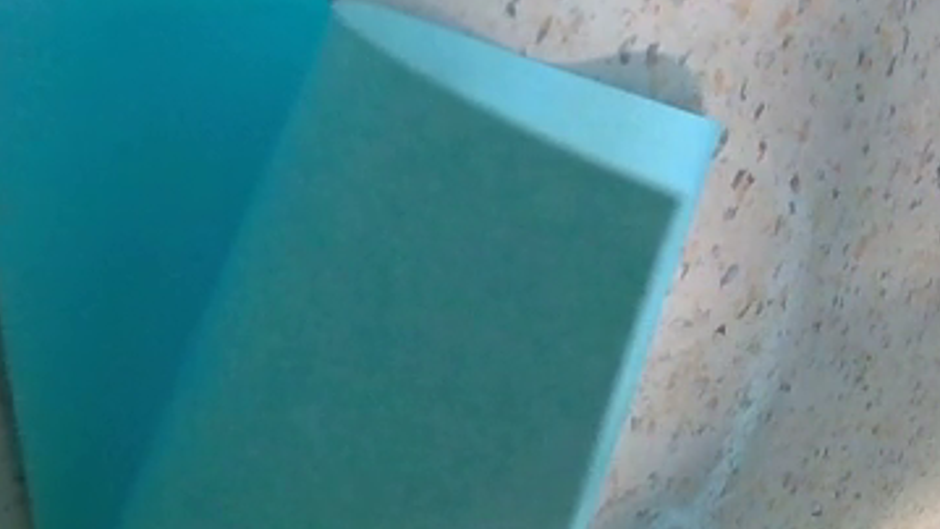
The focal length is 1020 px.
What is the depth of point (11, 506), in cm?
6.3
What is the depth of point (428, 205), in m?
0.070
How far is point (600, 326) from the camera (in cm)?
7.3
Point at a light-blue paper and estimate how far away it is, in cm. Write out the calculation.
Pixel: (336, 257)
Opposite edges: (7, 361), (674, 269)
Size in pixels = sqrt((674 - 7)**2 + (361 - 269)**2) = 673 px
Real size ~ 4.5 cm
Depth = focal length * real size / size in pixels = 1020 * 4.5 / 673 = 6.8 cm
